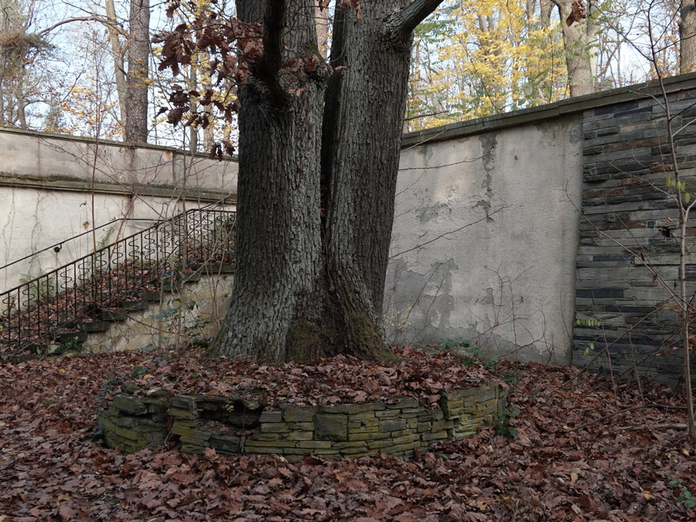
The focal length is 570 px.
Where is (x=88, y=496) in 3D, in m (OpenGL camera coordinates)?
(-1.61, -1.46, -3.59)

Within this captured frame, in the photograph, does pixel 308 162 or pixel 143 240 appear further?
pixel 143 240

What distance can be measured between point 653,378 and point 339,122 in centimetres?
406

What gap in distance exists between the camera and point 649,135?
19.9 ft

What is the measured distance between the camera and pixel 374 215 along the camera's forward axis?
524cm

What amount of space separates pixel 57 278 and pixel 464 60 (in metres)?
12.3

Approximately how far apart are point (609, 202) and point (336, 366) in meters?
3.76

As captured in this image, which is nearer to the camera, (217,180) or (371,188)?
(371,188)

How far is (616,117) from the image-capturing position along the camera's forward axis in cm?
634

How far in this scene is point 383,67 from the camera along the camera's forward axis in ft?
17.1

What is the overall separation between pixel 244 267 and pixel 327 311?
0.81 meters

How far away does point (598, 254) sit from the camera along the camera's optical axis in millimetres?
6323

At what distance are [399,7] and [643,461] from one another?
4302 millimetres

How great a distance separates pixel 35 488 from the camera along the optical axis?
3.76 metres

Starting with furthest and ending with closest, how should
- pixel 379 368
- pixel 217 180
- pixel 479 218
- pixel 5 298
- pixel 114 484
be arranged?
pixel 217 180
pixel 5 298
pixel 479 218
pixel 379 368
pixel 114 484

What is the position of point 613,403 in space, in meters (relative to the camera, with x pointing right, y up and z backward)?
(2.51, -1.35, -5.39)

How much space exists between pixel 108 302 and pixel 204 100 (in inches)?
212

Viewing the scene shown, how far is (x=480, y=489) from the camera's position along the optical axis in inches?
137

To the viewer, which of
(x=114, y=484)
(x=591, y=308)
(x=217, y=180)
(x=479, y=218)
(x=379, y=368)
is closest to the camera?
(x=114, y=484)

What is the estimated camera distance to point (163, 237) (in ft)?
33.5

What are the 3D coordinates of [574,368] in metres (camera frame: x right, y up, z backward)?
(2.55, -1.21, -6.40)

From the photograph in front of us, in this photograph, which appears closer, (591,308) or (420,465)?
(420,465)

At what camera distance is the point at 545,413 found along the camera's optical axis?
5.07 meters
